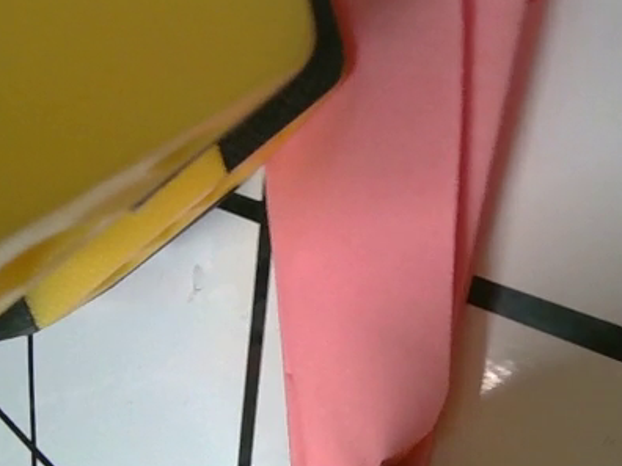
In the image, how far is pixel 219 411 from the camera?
0.125 metres

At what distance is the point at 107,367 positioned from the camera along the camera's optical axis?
6.19 inches

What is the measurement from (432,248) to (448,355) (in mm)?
15

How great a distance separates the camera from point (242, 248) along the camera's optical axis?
0.374 ft

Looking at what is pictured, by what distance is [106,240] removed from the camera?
90mm

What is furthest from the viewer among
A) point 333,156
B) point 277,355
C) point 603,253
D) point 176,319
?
point 176,319

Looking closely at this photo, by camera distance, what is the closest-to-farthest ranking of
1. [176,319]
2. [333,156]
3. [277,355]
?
[333,156], [277,355], [176,319]

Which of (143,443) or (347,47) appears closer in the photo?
(347,47)

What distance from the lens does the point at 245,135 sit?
0.275 feet

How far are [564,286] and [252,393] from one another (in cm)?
6.6

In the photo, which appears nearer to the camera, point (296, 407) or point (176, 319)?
point (296, 407)

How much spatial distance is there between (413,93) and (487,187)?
15 millimetres

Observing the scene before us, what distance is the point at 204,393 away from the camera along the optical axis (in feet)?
0.418

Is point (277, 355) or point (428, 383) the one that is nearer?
point (428, 383)

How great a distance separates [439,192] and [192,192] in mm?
34

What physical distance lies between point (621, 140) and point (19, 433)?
20.7cm

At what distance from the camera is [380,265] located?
87mm

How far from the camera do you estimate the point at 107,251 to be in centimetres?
9.2

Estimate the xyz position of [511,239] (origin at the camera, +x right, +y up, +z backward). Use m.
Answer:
(0.025, -0.001, -0.076)

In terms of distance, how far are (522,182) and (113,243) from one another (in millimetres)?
57

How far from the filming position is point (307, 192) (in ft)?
0.309

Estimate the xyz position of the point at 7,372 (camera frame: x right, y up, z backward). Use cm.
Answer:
(-10.0, -4.6, -20.9)

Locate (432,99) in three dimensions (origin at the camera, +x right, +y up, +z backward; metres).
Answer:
(0.015, 0.016, -0.077)
